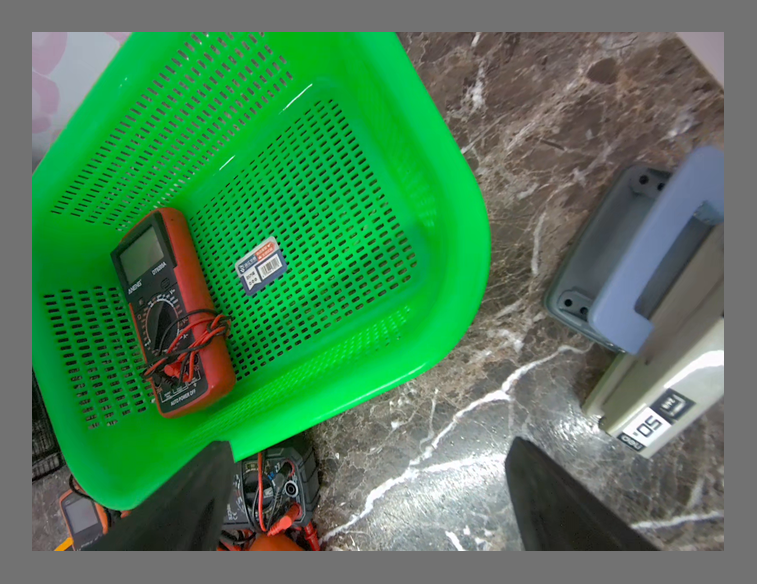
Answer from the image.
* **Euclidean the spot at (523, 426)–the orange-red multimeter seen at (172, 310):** 12.5 in
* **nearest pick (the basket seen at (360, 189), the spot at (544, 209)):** The spot at (544, 209)
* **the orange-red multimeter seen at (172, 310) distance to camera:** 10.6 in
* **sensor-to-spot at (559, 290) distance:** 7.9 in
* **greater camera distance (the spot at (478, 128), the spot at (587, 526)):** The spot at (478, 128)
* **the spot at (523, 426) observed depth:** 8.7 in
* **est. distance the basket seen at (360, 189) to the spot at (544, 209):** 5.5 in
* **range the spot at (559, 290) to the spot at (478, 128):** 4.9 in
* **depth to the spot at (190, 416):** 11.5 in
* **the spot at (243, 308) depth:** 11.3 in
